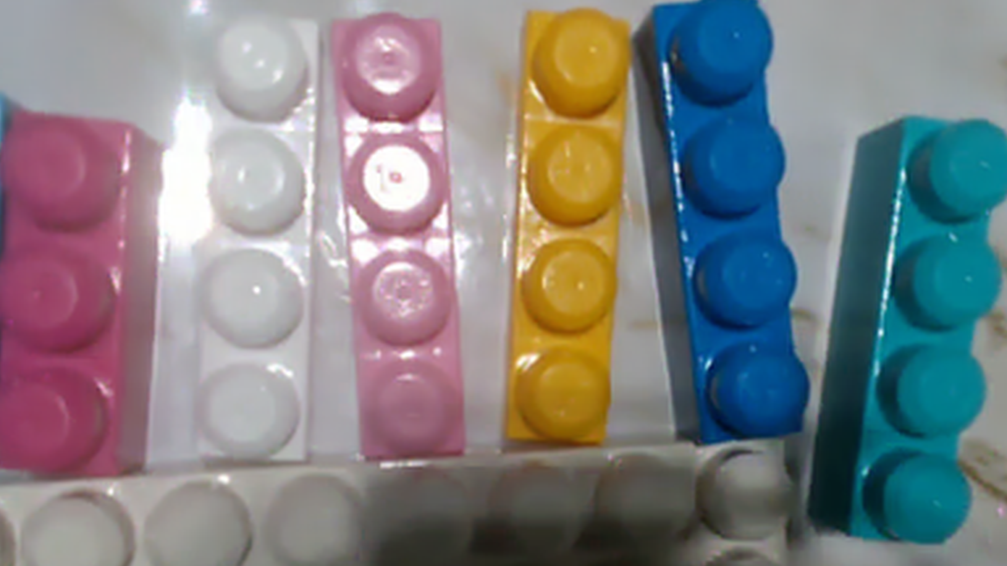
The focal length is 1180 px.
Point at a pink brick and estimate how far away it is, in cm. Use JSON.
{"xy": [386, 45], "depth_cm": 32.4}
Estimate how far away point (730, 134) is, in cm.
32.3
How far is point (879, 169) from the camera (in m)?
0.365
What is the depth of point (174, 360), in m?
0.354
